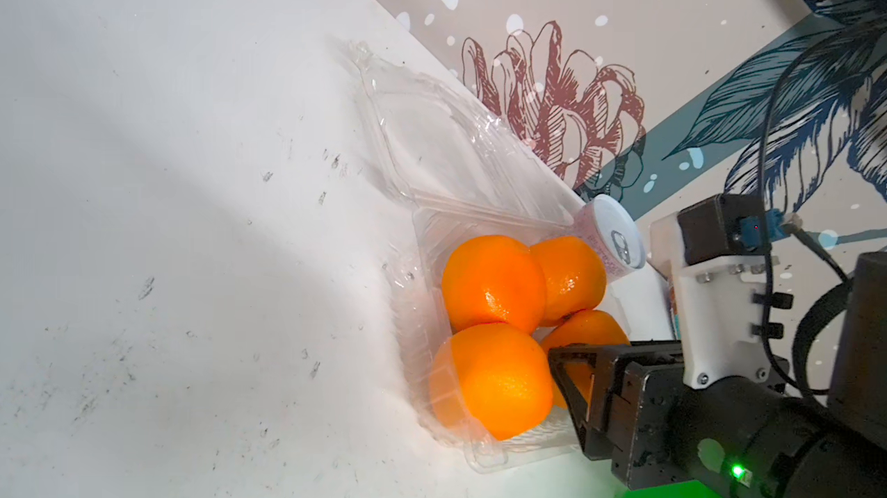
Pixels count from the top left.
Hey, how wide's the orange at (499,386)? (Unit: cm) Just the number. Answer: 7.2
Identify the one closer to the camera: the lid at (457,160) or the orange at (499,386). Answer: orange
